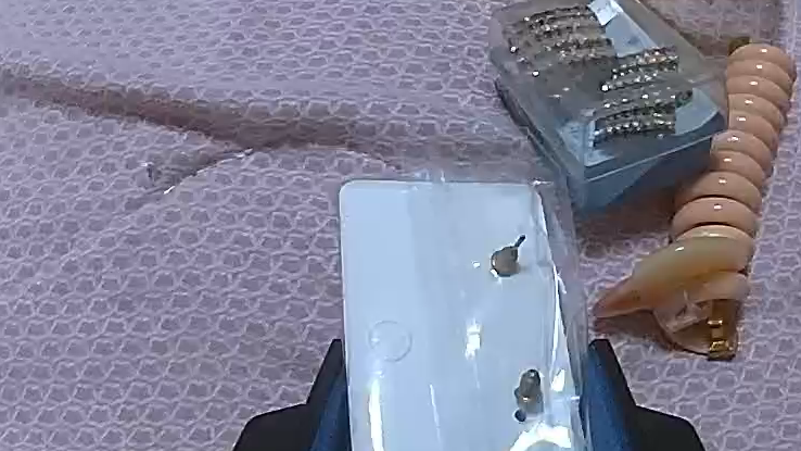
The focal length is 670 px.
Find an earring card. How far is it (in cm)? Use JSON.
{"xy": [455, 356], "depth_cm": 11.1}
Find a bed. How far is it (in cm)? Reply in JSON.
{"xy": [32, 74], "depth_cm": 14.3}
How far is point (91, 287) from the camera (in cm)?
12.0
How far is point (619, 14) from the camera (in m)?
0.14
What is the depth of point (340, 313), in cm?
12.1
